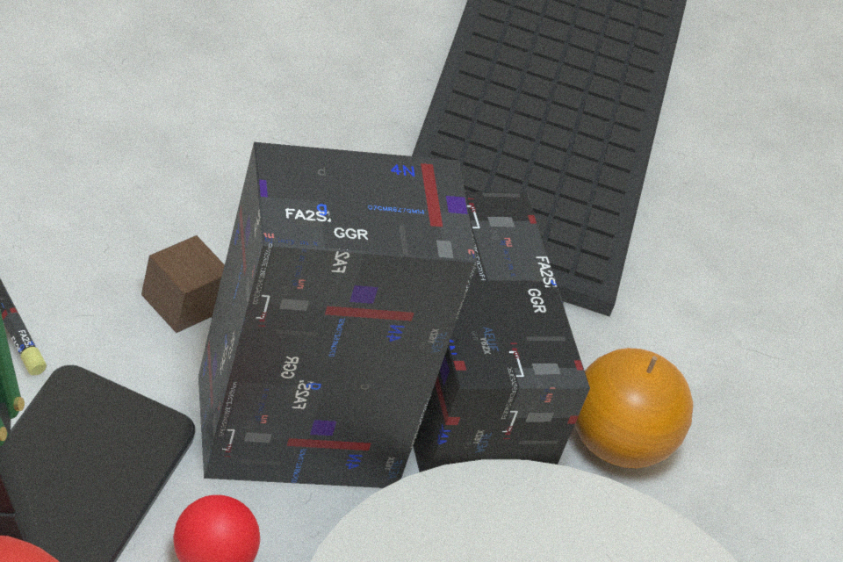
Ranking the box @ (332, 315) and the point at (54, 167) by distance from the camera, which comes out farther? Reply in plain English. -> Of the box @ (332, 315) and the point at (54, 167), the more distant from the viewpoint is the point at (54, 167).
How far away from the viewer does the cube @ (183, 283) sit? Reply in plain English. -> The depth of the cube @ (183, 283) is 112.8 cm.
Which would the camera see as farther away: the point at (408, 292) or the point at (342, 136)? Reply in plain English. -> Depth comparison of the point at (408, 292) and the point at (342, 136): the farther is the point at (342, 136).
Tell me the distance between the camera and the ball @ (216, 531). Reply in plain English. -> The camera sees the ball @ (216, 531) at a depth of 101.7 cm.
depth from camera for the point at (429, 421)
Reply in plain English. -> Measured from the camera, the point at (429, 421) is 110.1 cm away.
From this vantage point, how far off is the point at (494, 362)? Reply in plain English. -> The point at (494, 362) sits 107.5 cm from the camera.
